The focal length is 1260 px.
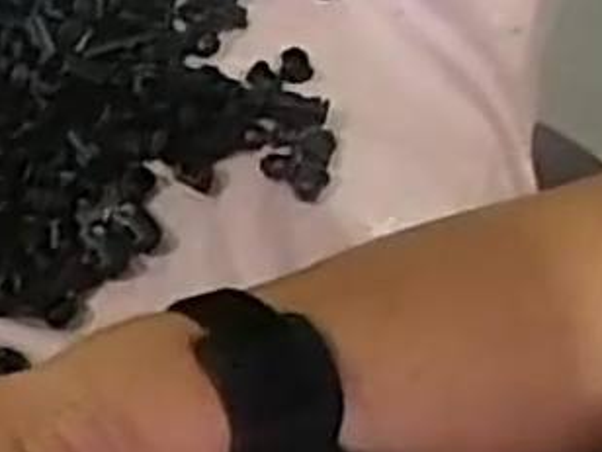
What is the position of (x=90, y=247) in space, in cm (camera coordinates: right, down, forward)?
(-7.5, 0.8, 45.0)

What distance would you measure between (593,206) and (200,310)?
13.0 cm

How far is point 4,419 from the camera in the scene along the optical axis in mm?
327

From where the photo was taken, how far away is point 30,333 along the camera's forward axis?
43.5cm

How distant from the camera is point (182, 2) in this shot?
0.508 m

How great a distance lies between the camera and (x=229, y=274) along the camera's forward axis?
1.518 feet

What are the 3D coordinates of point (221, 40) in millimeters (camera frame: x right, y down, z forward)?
(-31, -74, 503)

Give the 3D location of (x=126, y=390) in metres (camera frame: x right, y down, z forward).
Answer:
(-0.047, 0.045, 0.344)

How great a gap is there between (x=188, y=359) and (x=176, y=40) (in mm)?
180

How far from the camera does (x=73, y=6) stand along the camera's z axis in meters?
0.479

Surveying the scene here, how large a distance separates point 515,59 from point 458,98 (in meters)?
0.030

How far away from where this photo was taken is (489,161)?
1.600ft

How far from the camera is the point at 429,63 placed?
19.82 inches

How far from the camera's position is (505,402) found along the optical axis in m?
0.391

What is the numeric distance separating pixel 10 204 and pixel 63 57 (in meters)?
0.061

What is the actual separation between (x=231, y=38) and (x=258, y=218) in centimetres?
8.1

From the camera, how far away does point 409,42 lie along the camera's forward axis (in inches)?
19.95
